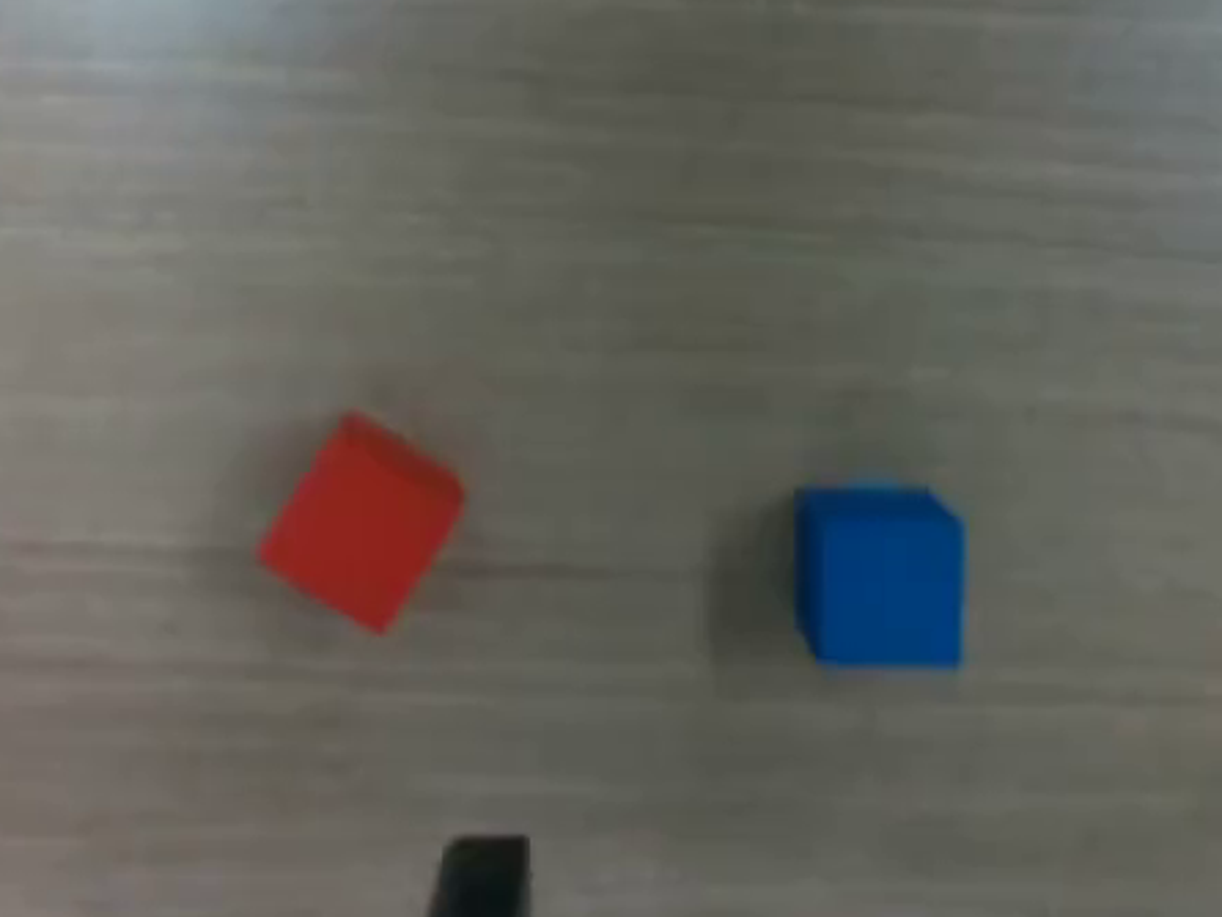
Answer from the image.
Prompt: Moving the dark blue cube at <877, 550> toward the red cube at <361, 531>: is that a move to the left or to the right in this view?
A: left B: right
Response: A

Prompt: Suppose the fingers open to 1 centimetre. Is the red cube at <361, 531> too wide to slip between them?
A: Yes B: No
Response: A

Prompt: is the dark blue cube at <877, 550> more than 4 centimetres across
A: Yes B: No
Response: B

